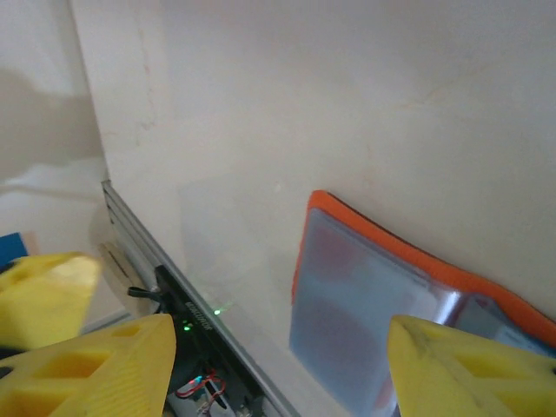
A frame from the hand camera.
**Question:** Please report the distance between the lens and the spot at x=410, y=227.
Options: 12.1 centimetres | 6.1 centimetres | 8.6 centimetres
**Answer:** 12.1 centimetres

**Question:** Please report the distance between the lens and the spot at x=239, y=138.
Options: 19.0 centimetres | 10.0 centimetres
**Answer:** 19.0 centimetres

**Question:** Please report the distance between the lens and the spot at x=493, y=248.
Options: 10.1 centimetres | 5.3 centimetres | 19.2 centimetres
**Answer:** 10.1 centimetres

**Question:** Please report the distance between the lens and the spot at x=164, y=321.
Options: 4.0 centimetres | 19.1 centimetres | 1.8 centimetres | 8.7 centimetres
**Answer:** 8.7 centimetres

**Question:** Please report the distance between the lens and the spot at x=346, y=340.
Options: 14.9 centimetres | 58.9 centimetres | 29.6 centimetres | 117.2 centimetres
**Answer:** 14.9 centimetres

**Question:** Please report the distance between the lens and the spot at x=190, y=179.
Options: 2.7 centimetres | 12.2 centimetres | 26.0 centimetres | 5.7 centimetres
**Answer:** 26.0 centimetres

